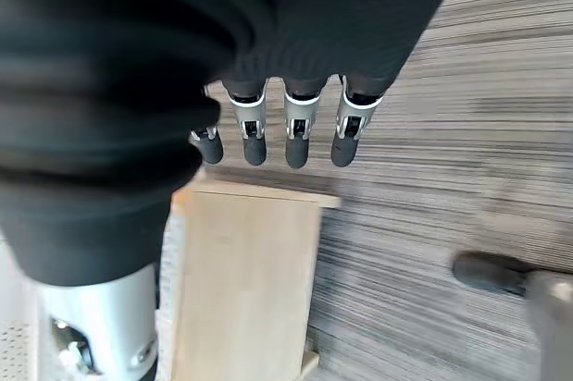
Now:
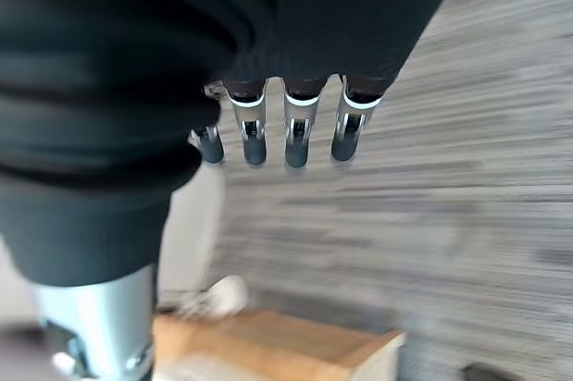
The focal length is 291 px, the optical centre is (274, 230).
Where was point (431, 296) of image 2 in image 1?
hidden
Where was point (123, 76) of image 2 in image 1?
on the gripper
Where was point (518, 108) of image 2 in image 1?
out of view
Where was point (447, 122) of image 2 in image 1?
out of view
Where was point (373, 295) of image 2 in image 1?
hidden
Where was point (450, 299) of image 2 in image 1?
[363, 154]
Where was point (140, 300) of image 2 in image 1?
on the gripper
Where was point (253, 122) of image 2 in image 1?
on the gripper
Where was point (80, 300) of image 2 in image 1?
on the gripper
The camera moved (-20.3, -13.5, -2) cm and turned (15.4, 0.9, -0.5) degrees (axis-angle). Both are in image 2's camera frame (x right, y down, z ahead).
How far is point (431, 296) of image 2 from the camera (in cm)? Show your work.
In image 1: hidden, so can't triangulate
Depth by eye ≈ 63.8 cm
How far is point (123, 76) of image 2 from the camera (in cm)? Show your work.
In image 1: it moves with the camera, so can't triangulate
Depth by eye ≈ 4.3 cm
